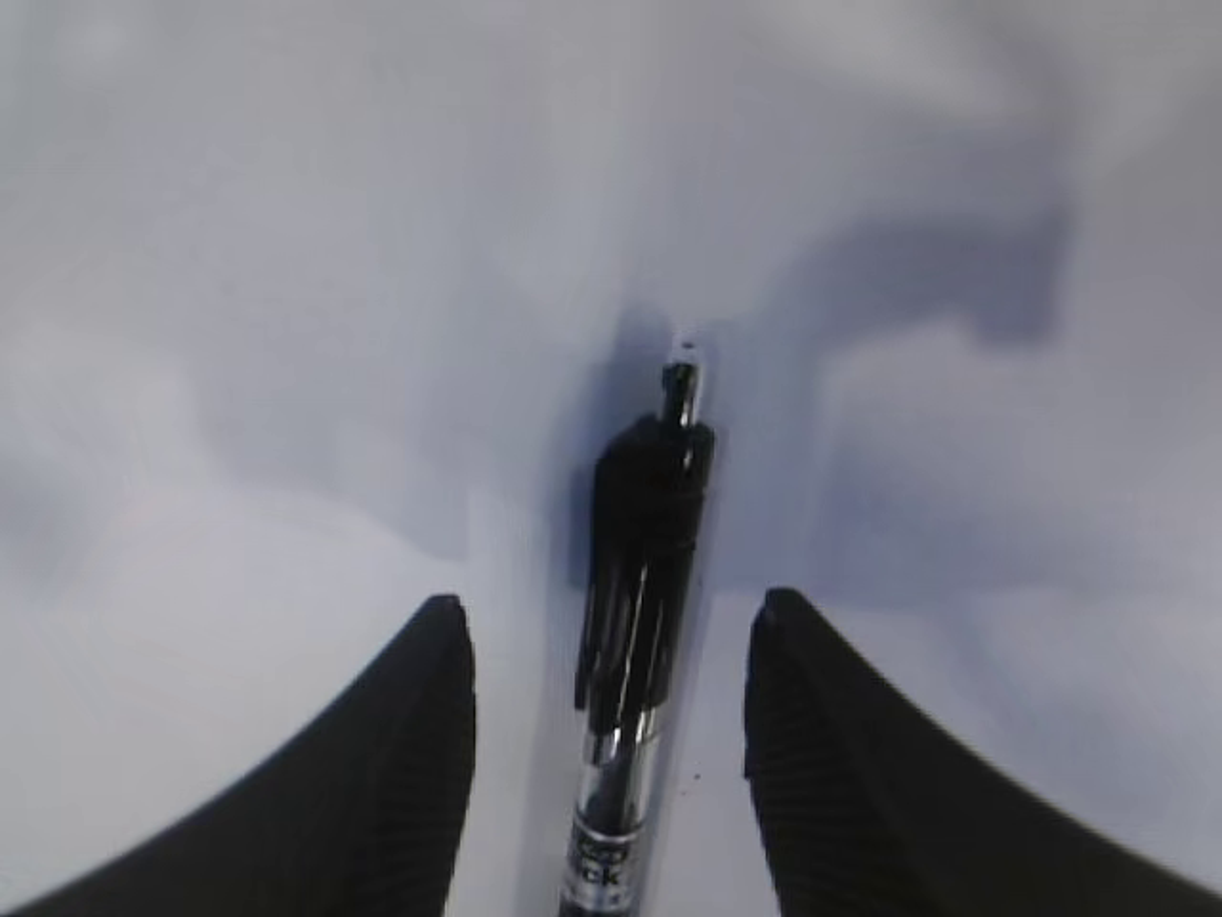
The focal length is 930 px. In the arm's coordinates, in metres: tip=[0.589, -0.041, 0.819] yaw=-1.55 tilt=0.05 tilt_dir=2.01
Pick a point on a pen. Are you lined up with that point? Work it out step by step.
Pen: pixel (652, 476)
Spot straight below the gripper: (608, 565)
Error right in the image ≈ 0.006 m
Error up in the image ≈ 0.013 m
Image right, in the arm's axes = (cos(yaw), sin(yaw)) = (cos(-1.55), sin(-1.55)) = (0.021, -1.000)
Image up, in the arm's axes = (-sin(yaw), cos(yaw)) = (1.000, 0.021)
Move = error right × image right + error up × image up = 0.006 × (0.021, -1.000) + 0.013 × (1.000, 0.021) = (0.013, -0.006) m
Target = tip + move = (0.589, -0.041) + (0.013, -0.006) = (0.602, -0.047) m
Distance to move = √(0.013² + (-0.006)²) = 0.014 m
Lined up (within 0.02 m)? 0.014 < 0.02, so yes
